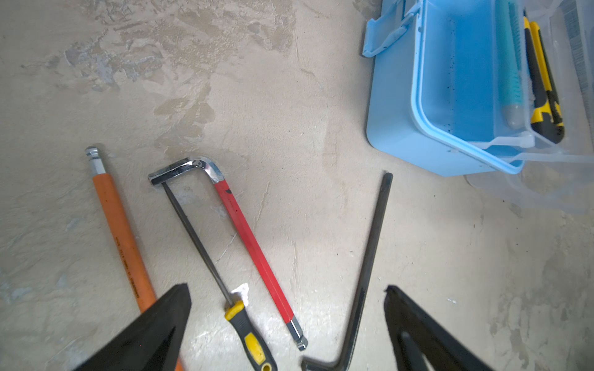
To slide the orange-sleeved hex key at (106, 188) until it touches the screwdriver at (256, 349), which way, right or left, must the orange-sleeved hex key at (106, 188) be pushed as seen in the image?

right

Between the orange-sleeved hex key at (106, 188) and the image centre, which has the smaller pixel x-coordinate, the centre or the object?

the object

